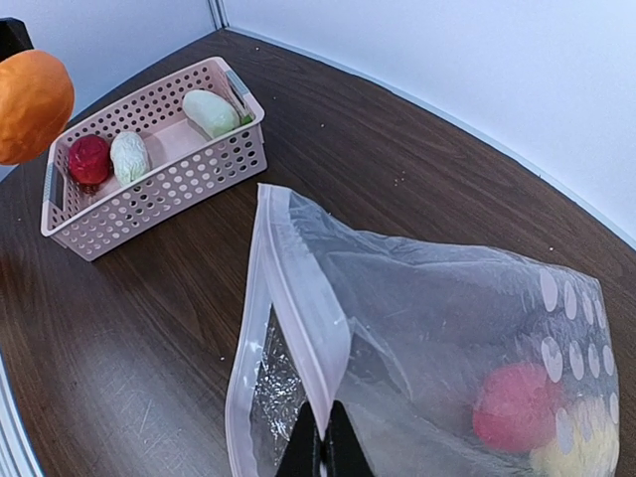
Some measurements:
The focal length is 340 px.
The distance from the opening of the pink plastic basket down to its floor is 0.080 meters.
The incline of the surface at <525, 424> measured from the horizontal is 1 deg.
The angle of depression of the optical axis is 58 deg.
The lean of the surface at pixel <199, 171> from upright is 4 deg.
